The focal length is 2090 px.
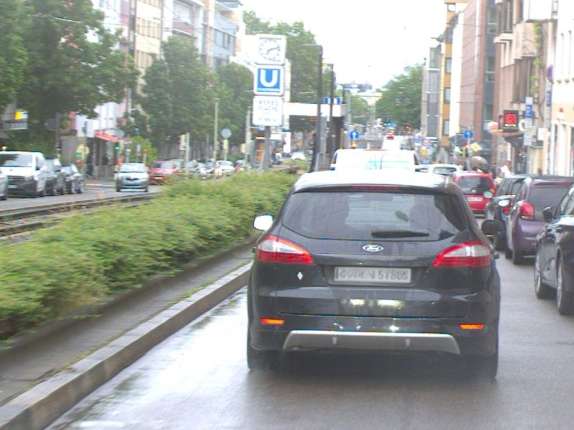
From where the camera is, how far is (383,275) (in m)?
13.8

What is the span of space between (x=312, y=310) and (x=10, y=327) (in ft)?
6.52

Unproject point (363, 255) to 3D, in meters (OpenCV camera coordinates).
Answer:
(0.50, 0.27, 13.79)

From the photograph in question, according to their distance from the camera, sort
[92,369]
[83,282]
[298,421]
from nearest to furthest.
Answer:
1. [298,421]
2. [92,369]
3. [83,282]

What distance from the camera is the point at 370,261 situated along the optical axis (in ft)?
45.3

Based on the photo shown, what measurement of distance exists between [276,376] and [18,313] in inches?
72.6

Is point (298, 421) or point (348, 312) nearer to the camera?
point (298, 421)

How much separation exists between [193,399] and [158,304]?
17.7ft

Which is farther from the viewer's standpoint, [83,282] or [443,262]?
[83,282]

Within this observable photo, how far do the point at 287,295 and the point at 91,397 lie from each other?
5.56 ft

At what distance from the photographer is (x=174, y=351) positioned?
15.9 meters

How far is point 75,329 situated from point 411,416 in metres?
3.69

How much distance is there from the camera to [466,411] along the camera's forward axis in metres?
12.6

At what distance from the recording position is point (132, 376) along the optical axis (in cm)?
1428

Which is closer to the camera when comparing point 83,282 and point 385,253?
point 385,253

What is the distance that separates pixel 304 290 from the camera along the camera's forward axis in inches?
548

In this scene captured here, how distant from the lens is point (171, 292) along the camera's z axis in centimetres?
2010

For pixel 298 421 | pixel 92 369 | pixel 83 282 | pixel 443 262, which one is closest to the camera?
pixel 298 421

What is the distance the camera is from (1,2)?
2844 inches

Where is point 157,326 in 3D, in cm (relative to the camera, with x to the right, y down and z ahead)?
(-101, 86, 1640)

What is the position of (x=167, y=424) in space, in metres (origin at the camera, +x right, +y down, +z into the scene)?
(-0.65, 1.14, 11.46)

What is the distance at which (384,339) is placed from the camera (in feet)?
45.6

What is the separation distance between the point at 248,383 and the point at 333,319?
69 cm
